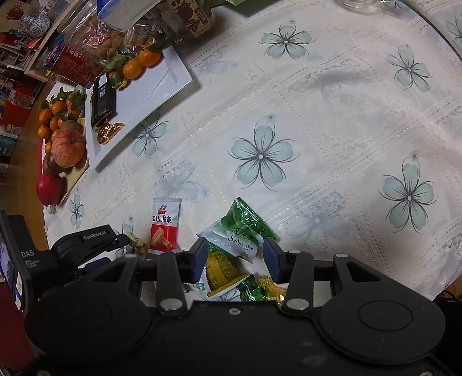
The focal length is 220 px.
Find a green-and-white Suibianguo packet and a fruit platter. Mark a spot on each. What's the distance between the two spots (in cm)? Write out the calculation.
Green-and-white Suibianguo packet: at (239, 232), depth ≈ 21.6 cm
Fruit platter: at (61, 122), depth ≈ 38.1 cm
Gap across the image ≈ 48.2 cm
Depth gap = 38.1 - 21.6 = 16.5 cm
Straight-line distance = √(gap across the image² + depth gap²) = √(48.2² + 16.5²) = 50.9 cm
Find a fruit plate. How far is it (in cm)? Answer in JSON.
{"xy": [146, 93], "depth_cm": 32.3}
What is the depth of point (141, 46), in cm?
30.6
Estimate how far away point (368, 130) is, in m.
0.207
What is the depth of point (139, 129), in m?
0.321
